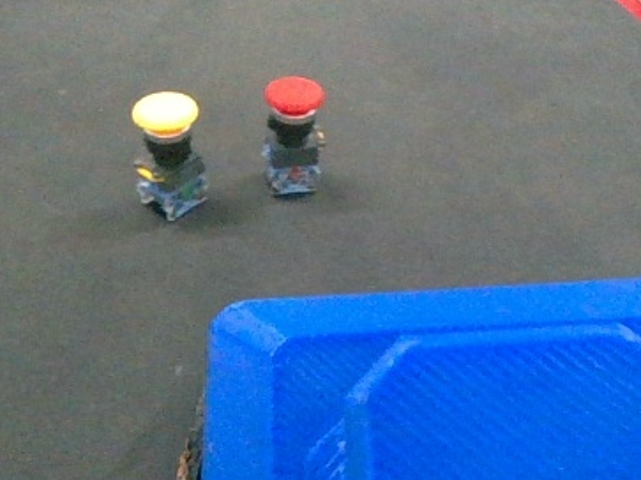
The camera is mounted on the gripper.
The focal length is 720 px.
### Identify the one closer to the camera: the red-capped push button at column 294, row 131 or the dark ribbed conveyor belt at column 521, row 73.
the red-capped push button

### What's the z-distance of the yellow-capped push button at column 168, row 152 from the camera? No need to be exact.
0.45 m

### Give me the range from the camera to pixel column 339, row 180. No need to be exact.
0.52 m

### camera to pixel column 357, row 230 distance pls
No need to be exact.
0.48 m

### I'd like to know which is nearer the camera: pixel column 456, row 255 or pixel column 313, row 30.
pixel column 456, row 255

